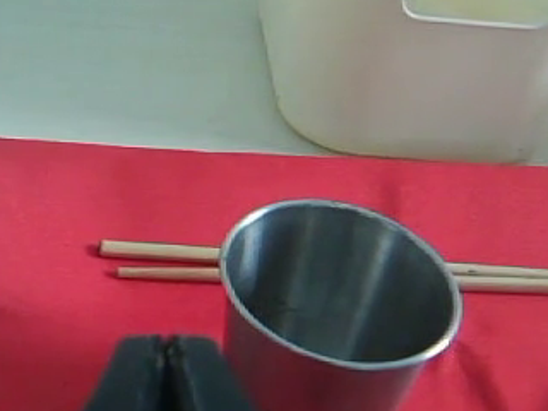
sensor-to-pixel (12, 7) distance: 57 cm
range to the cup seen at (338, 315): 32 cm
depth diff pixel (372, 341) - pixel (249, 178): -10 cm
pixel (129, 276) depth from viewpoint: 36 cm
